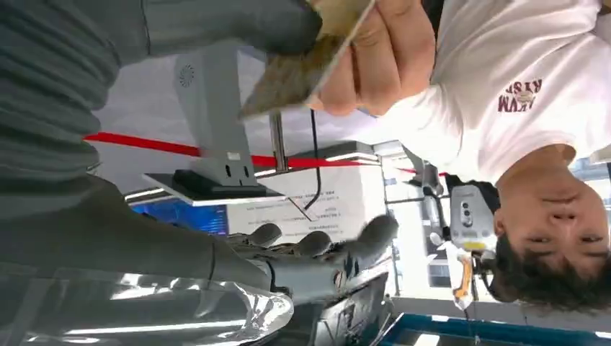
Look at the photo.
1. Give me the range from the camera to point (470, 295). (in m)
1.64 metres.
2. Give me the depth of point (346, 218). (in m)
5.73 metres.
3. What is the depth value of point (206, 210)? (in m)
6.80 metres.
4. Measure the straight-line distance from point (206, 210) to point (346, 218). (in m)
3.10 metres.
